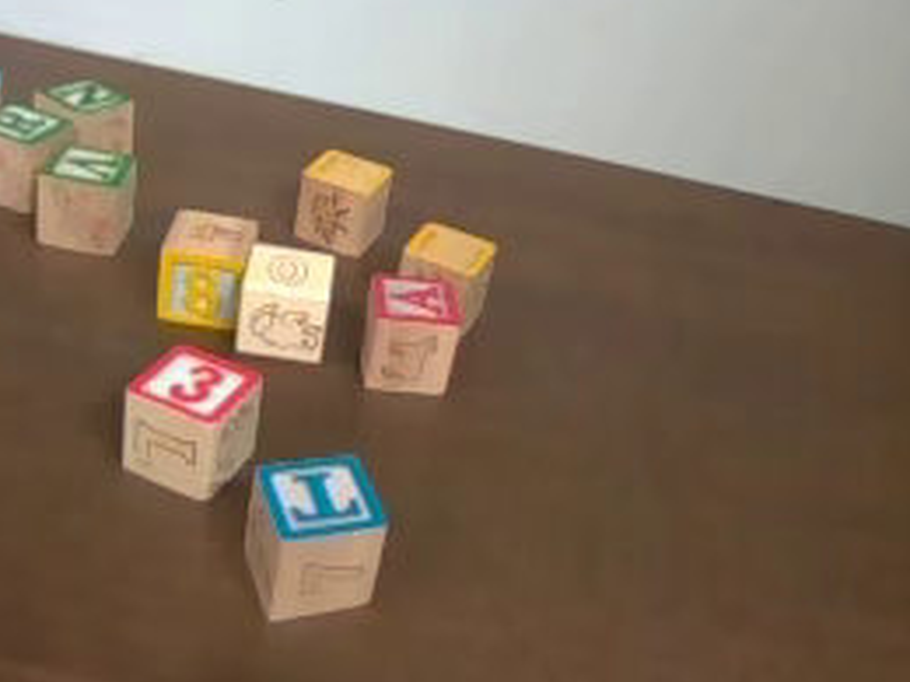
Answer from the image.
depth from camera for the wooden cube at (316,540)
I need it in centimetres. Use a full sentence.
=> From the viewpoint of this photo, the wooden cube at (316,540) is 29.7 centimetres away.
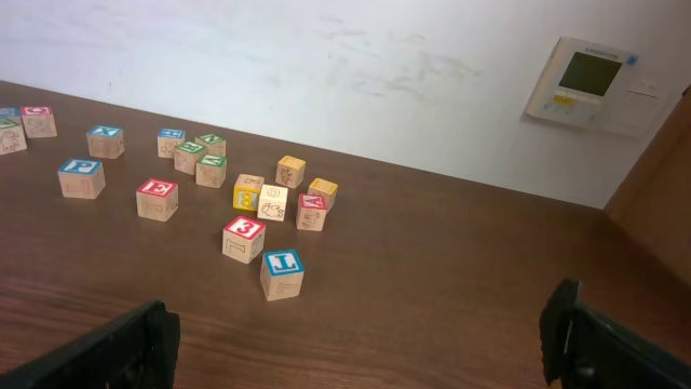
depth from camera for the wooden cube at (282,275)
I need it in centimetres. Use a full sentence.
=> From the viewpoint of this photo, the wooden cube at (282,275) is 29.8 centimetres away.
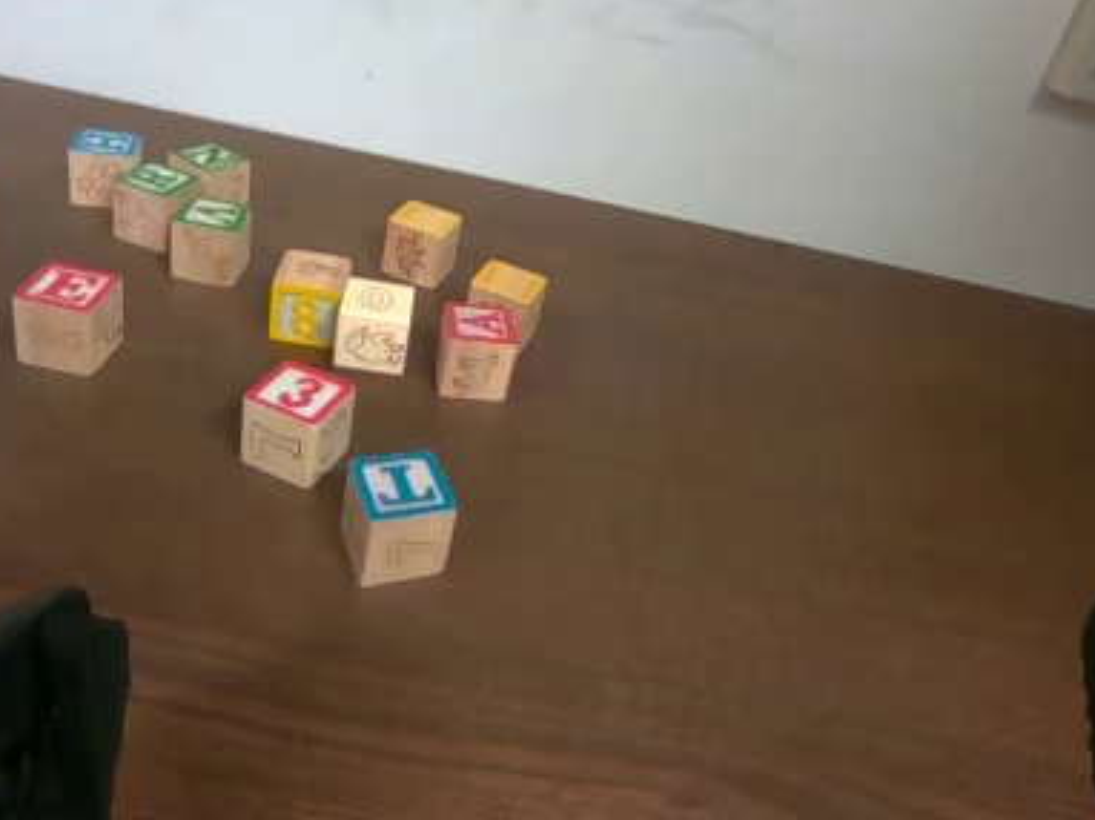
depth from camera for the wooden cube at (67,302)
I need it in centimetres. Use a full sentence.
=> From the viewpoint of this photo, the wooden cube at (67,302) is 35.2 centimetres away.
